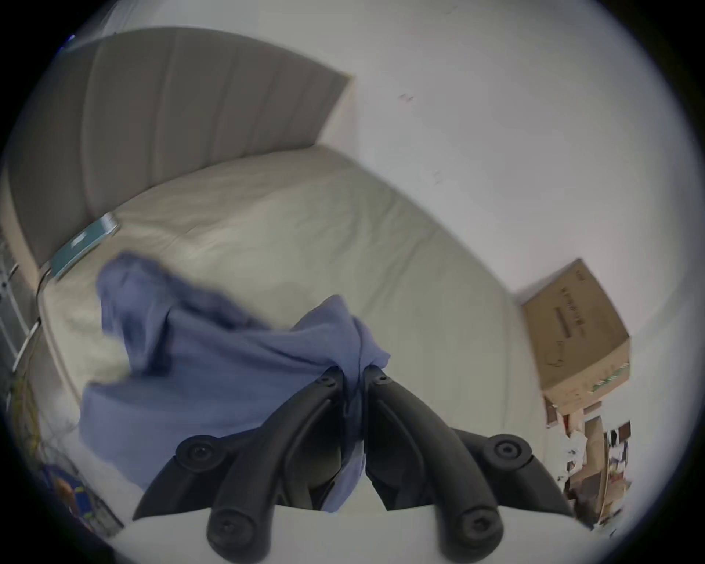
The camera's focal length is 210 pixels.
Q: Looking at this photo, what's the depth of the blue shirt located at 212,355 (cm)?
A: 19.3 centimetres
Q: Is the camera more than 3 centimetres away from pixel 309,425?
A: Yes
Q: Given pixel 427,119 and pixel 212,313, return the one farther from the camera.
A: Pixel 427,119
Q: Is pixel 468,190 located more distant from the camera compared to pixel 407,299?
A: Yes
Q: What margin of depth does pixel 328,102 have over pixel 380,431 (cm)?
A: 56.9 centimetres
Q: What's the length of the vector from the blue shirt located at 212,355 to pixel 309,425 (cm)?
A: 19.6 centimetres
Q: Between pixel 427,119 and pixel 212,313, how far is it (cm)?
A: 101.4 centimetres
